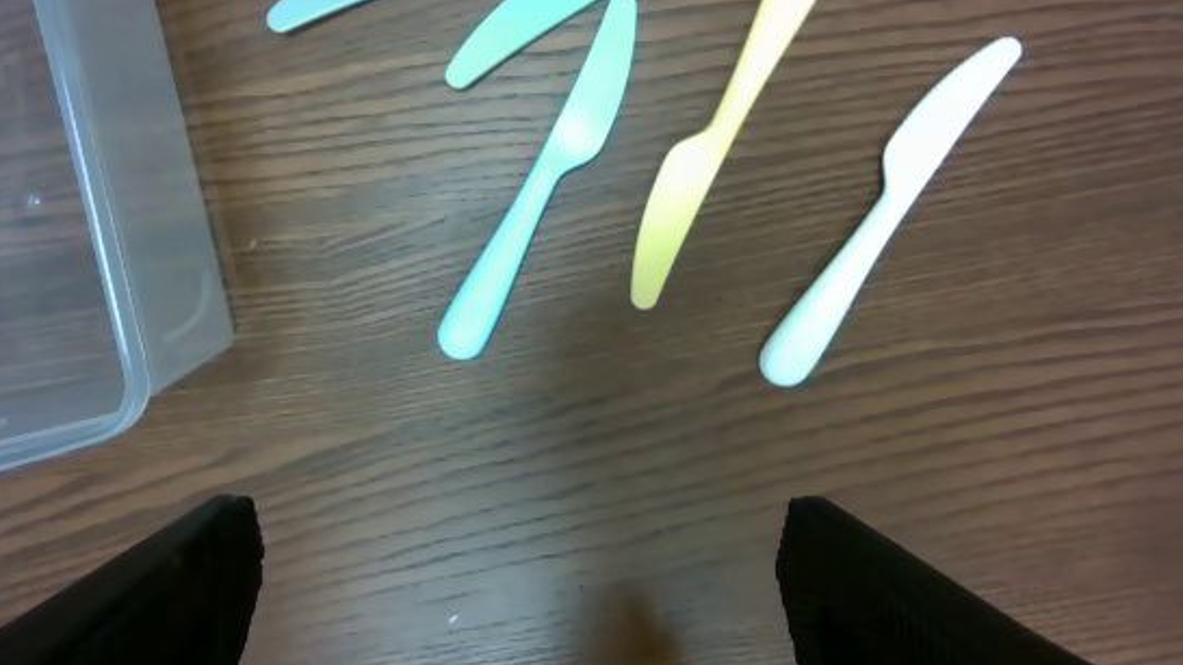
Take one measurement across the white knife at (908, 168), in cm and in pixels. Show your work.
Real span ~ 16.8 cm
Edges: (770, 378), (991, 44)
Span in pixels = sqrt((991 - 770)**2 + (378 - 44)**2) = 400 px
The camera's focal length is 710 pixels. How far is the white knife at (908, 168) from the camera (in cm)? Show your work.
Depth = focal length * real span / span in pixels = 710 * 16.8 / 400 = 29.8 cm
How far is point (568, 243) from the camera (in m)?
0.31
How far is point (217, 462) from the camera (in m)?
0.33
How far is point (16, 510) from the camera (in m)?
0.34
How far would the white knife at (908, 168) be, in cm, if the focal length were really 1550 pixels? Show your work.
Depth = focal length * real span / span in pixels = 1550 * 16.8 / 400 = 65.1 cm
